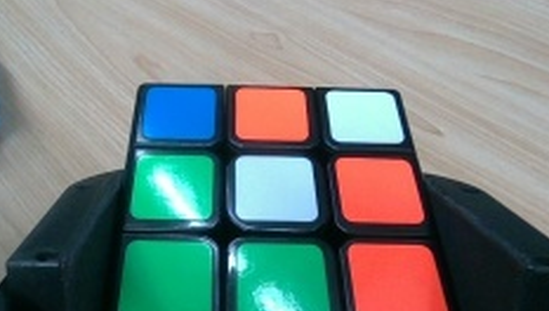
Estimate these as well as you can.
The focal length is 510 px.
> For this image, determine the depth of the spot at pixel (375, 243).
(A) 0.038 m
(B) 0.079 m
B
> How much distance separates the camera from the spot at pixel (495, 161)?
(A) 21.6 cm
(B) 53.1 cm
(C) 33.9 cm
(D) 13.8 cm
A
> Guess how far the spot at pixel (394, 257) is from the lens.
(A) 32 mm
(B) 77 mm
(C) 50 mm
B
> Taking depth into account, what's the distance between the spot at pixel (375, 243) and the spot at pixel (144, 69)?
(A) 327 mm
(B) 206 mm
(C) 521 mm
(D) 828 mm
B
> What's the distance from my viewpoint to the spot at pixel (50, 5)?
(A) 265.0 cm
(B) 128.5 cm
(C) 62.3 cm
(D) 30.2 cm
D
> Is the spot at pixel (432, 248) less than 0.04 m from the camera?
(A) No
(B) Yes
A
